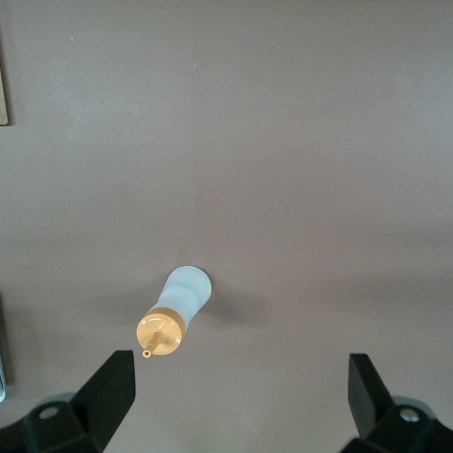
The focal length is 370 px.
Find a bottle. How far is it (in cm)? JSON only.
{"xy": [162, 327], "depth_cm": 41.6}
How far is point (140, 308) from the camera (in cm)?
58.6
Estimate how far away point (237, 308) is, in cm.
58.3
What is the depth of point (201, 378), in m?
0.61
